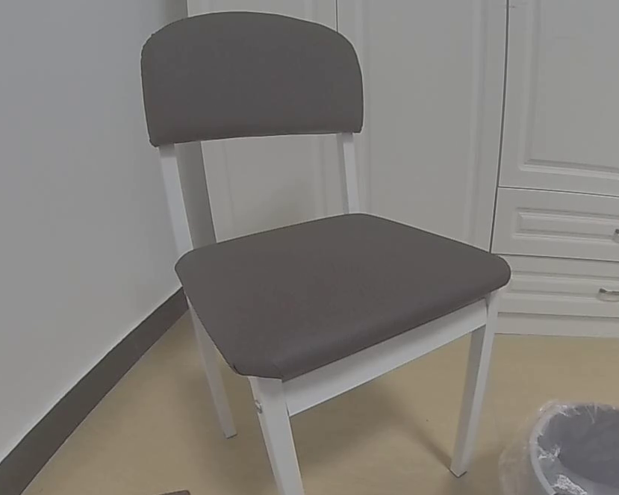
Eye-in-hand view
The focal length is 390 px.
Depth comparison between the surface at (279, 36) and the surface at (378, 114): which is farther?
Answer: the surface at (378, 114)
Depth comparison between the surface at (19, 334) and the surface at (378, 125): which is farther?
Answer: the surface at (378, 125)
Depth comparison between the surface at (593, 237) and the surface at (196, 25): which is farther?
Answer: the surface at (593, 237)
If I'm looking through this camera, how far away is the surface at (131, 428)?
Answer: 824 mm
